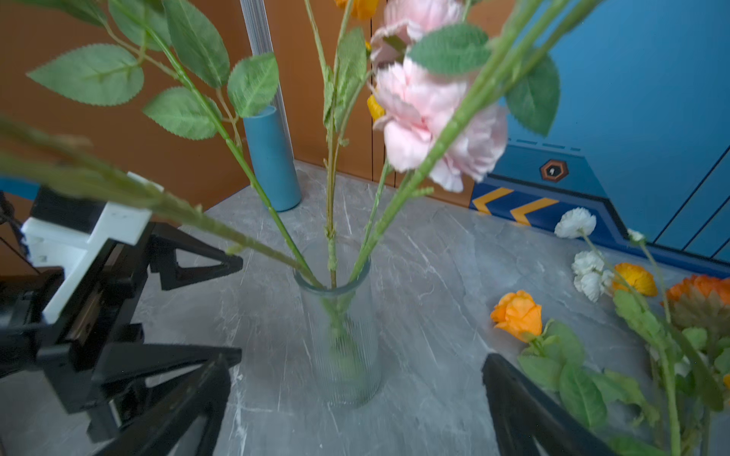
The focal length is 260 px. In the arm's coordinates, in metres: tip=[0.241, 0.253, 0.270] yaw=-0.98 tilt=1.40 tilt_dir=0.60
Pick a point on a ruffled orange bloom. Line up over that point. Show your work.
Ruffled orange bloom: at (518, 314)
Where the gripper would land: below the picture
Offset right in the picture ≈ 0.210 m
Offset up in the picture ≈ 0.161 m
Picture right, in the arm's axes = (cos(yaw), sin(yaw)) = (cos(-0.98), sin(-0.98)) = (0.557, -0.830)
Picture up, in the arm's axes = (-sin(yaw), cos(yaw)) = (0.830, 0.557)
Move = offset right · picture right + offset up · picture up = 0.210 · (0.557, -0.830) + 0.161 · (0.830, 0.557) = (0.251, -0.085) m
Goal = tip + move = (0.241, 0.253) + (0.251, -0.085) = (0.492, 0.168) m
Distance to move = √(0.251² + (-0.085)²) = 0.265 m
Lined up before moving (within 0.02 m)? 0.265 ≥ 0.02, so no
